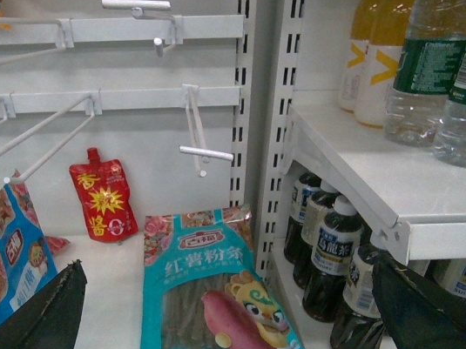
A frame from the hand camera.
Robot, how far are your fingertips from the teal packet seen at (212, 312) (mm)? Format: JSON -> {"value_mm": 363}
